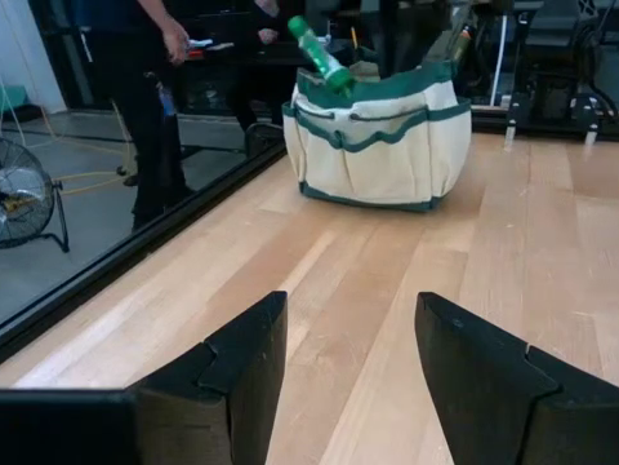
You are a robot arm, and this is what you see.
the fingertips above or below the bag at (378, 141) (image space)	Below
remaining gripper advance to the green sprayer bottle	33 centimeters
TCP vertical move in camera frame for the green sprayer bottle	Up
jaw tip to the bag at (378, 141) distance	30 centimeters
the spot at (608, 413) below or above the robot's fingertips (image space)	Below
